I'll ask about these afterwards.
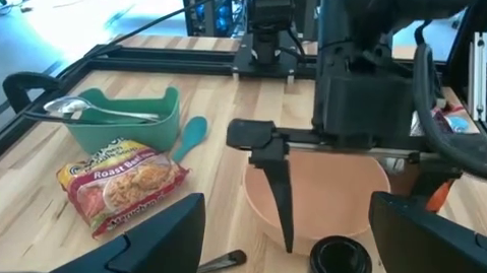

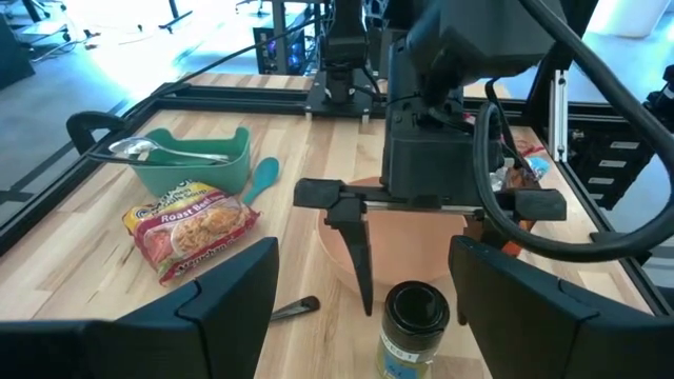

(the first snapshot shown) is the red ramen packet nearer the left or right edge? Left.
